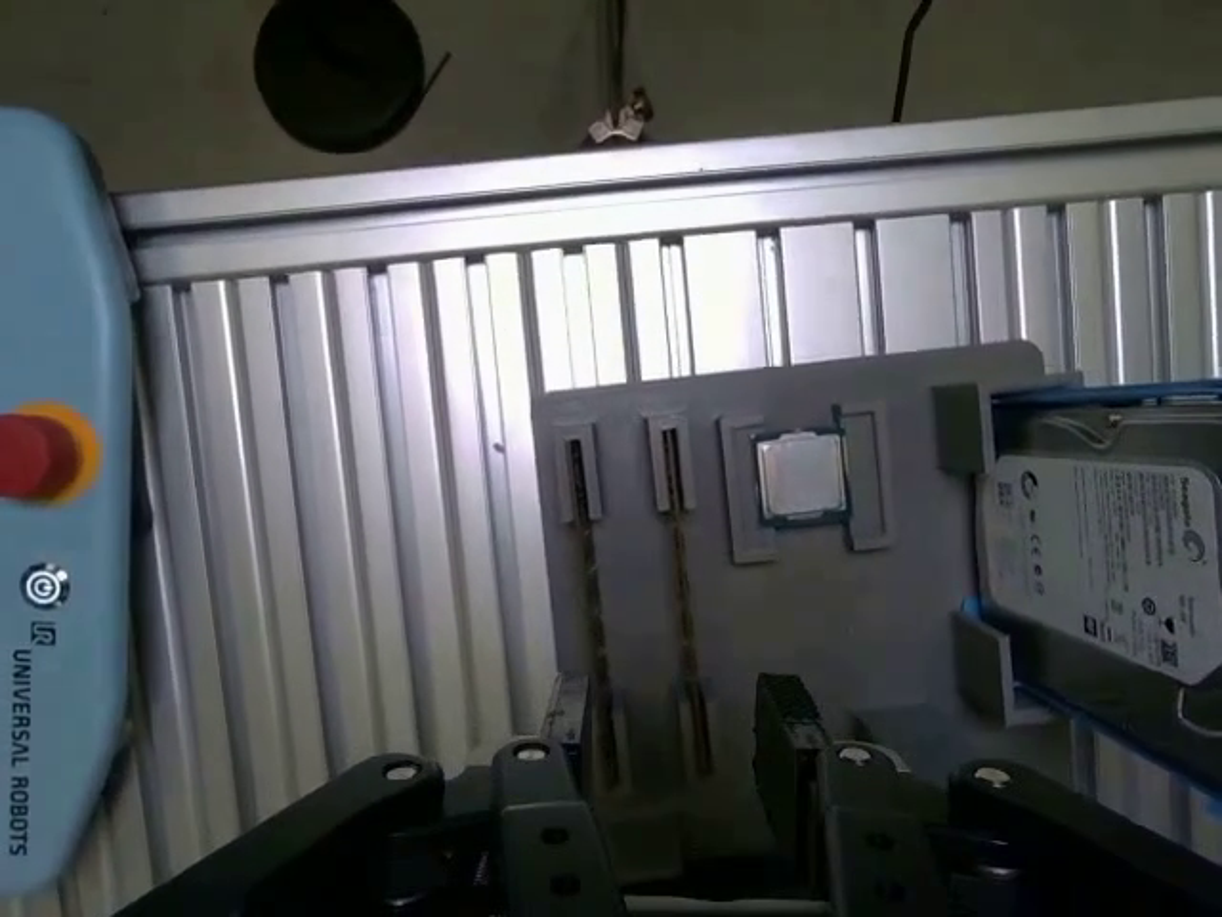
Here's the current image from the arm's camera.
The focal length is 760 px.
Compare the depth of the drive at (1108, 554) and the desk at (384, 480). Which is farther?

The desk.

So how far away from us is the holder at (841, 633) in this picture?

Roughly 12.1 inches.

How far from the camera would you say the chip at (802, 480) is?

Roughly 11.5 inches from the viewpoint.

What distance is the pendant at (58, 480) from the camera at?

Close to 10.4 inches.

